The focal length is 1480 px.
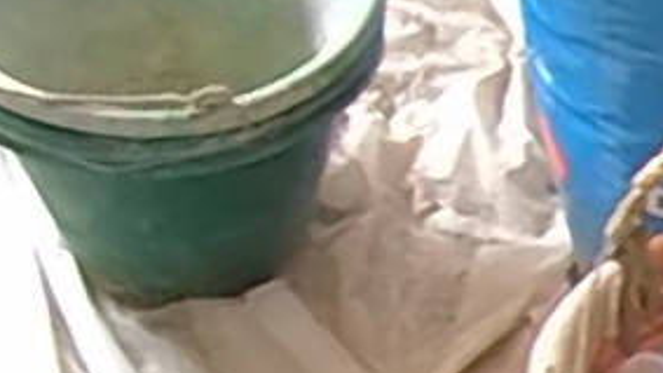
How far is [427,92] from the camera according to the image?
113.3cm

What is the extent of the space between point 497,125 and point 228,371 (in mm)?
285

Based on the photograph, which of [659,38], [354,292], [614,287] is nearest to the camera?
[614,287]

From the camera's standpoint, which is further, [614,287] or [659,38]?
[659,38]

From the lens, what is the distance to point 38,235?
39.78 inches

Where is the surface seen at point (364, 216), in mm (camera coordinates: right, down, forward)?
(23, 21, 1017)

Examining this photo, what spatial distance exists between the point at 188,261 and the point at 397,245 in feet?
0.52

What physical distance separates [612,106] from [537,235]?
0.19 m

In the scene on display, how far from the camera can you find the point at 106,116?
81.8 centimetres

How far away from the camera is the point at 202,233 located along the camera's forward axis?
89.6 centimetres

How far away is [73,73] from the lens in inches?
39.58

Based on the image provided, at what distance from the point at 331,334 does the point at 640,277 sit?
0.29 meters

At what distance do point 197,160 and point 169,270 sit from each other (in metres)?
0.12

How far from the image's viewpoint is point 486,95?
3.640 feet

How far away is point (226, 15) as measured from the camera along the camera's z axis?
1025 millimetres

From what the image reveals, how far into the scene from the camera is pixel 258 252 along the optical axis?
3.090 feet

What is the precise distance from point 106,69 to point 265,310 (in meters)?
0.20

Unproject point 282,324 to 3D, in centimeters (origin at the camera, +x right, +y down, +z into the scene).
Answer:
(-3.2, 8.9, 95.9)

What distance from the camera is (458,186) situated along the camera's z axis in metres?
1.05

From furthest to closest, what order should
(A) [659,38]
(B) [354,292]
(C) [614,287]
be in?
(B) [354,292] → (A) [659,38] → (C) [614,287]

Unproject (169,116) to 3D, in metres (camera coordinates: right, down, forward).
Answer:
(-0.089, -0.039, 0.818)
